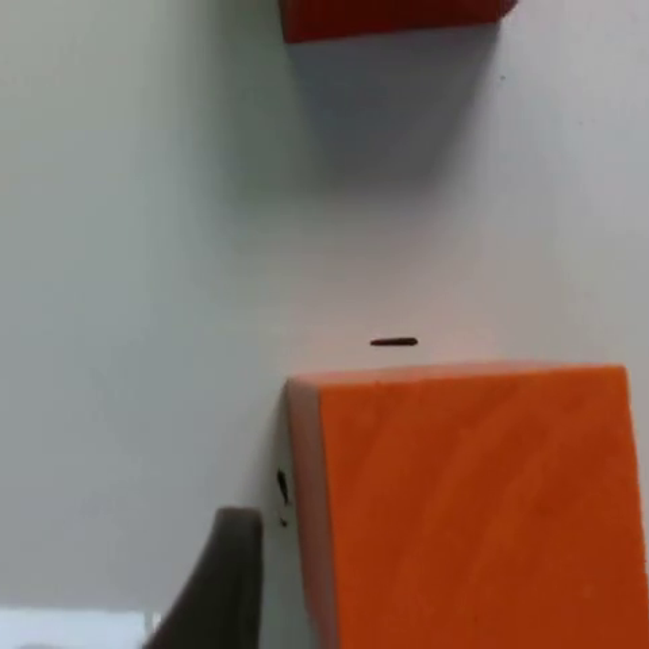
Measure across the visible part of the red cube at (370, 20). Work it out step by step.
Physical size ≈ 4.8 cm
Opposite edges: (283, 20), (498, 20)
Size in the image = 498 - 283 = 215 px
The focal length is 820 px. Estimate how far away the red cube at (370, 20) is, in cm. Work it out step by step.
Depth = focal length × physical size / size in the image = 820 × 4.8 / 215 = 18.3 cm
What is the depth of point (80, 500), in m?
0.174
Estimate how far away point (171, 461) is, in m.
0.175
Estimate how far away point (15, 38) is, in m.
0.176
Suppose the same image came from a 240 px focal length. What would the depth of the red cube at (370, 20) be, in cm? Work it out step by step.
Depth = focal length × physical size / size in the image = 240 × 4.8 / 215 = 5.4 cm
